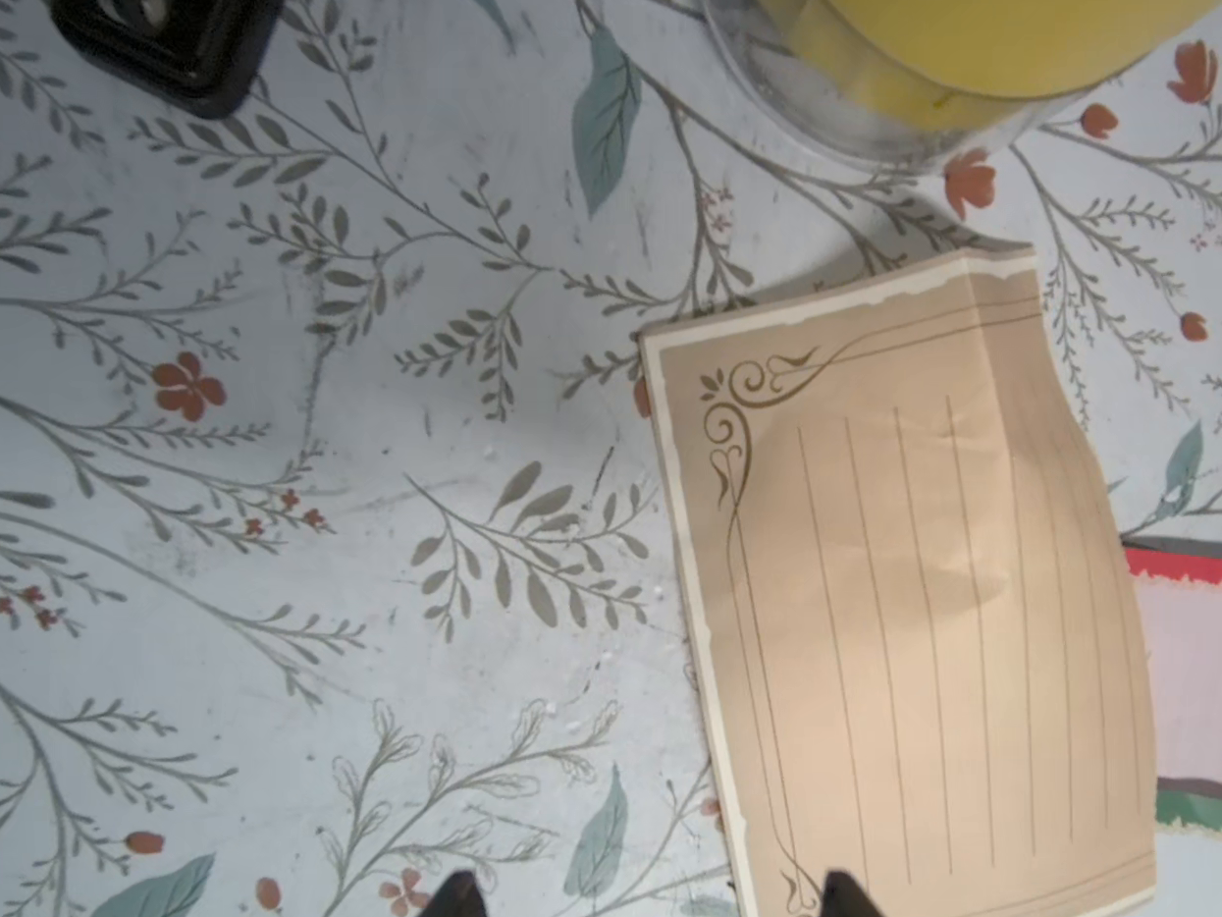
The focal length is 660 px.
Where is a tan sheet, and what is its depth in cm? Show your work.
Location: (907, 636)
Endpoints: (695, 669), (1138, 586)
Span in the image = sqrt((1138 - 695)**2 + (669 - 586)**2) = 451 px
Actual span ~ 12.6 cm
Distance = focal length * actual span / span in the image = 660 * 12.6 / 451 = 18.4 cm
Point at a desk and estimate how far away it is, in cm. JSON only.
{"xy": [111, 555], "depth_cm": 15.2}
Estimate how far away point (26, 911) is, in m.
0.156
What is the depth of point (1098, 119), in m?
0.179
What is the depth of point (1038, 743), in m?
0.183
